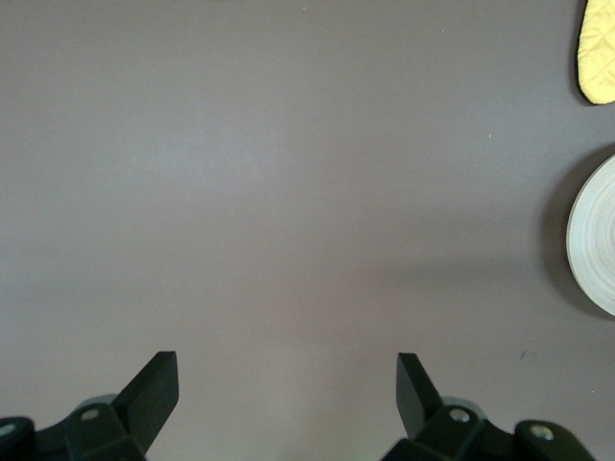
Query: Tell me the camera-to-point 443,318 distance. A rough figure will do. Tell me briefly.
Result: 64 cm, roughly.
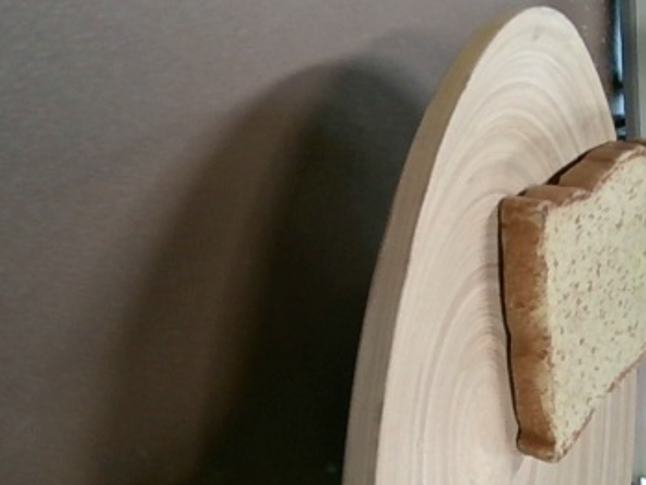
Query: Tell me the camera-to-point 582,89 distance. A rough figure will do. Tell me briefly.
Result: 28 cm, roughly.
